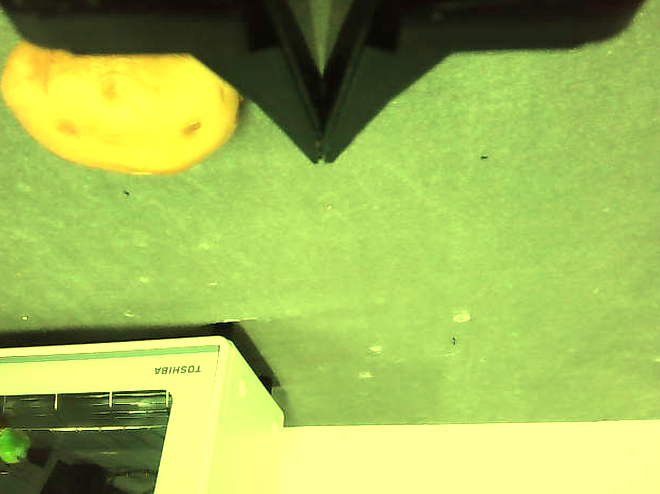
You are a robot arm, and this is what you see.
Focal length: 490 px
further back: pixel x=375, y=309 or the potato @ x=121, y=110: pixel x=375, y=309
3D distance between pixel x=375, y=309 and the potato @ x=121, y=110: 29 centimeters
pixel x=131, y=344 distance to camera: 43 centimeters
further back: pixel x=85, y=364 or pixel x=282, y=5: pixel x=85, y=364
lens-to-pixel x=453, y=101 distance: 25 centimeters
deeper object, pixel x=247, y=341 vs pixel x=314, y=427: pixel x=314, y=427
